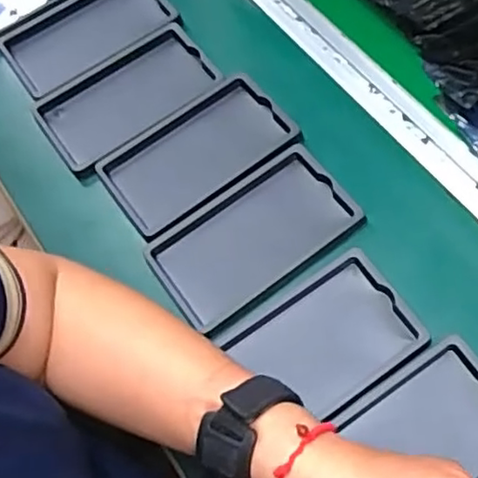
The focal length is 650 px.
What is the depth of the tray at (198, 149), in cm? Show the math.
Edges: (121, 208), (271, 102)
Real size ≈ 16.0 cm
Size in pixels = √((271 - 121)² + (208 - 102)²) = 184 px
Distance = focal length × real size / size in pixels = 650 × 16.0 / 184 = 56.5 cm
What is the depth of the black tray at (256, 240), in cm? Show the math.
Edges: (172, 297), (335, 180)
Real size ≈ 16.2 cm
Size in pixels = √((335 - 172)² + (297 - 180)²) = 201 px
Distance = focal length × real size / size in pixels = 650 × 16.2 / 201 = 52.4 cm
